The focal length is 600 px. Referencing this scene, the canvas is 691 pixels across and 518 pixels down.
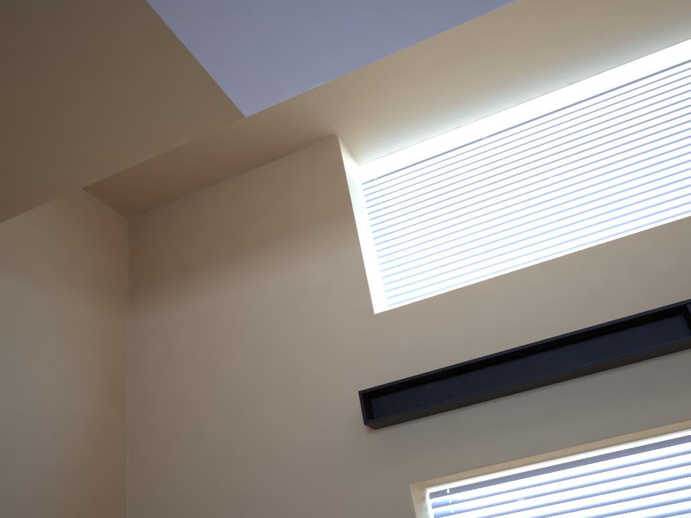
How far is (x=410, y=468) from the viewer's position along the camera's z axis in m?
3.66

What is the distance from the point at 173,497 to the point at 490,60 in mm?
3901

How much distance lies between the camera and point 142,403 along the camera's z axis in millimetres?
4604

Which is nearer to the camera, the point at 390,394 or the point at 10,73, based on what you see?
the point at 10,73

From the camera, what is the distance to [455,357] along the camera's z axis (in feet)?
12.5

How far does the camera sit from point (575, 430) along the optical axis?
11.2ft

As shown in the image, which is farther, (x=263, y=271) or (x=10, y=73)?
(x=263, y=271)

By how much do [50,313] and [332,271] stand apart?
2.01 meters

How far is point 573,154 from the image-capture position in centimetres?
443

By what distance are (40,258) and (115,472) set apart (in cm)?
163

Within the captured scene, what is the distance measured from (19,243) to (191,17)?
251cm

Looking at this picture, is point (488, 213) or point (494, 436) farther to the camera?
point (488, 213)

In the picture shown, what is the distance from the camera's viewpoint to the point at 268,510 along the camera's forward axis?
12.8 ft

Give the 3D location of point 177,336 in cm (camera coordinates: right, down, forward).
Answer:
(-132, 49, 472)

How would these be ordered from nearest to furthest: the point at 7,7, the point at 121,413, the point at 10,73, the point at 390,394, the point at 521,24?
the point at 7,7 → the point at 10,73 → the point at 390,394 → the point at 521,24 → the point at 121,413

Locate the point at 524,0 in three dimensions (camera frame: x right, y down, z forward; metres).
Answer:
(1.20, -1.84, 4.00)

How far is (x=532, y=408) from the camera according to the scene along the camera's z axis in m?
3.53

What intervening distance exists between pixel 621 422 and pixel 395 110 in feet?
9.17

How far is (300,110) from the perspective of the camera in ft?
15.0

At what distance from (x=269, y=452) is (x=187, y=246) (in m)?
1.93

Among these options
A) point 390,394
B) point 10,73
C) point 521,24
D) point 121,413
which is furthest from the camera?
point 121,413

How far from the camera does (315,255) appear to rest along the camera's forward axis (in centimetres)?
452

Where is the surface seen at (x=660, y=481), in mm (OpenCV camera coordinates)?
(1816, 1195, 3450)
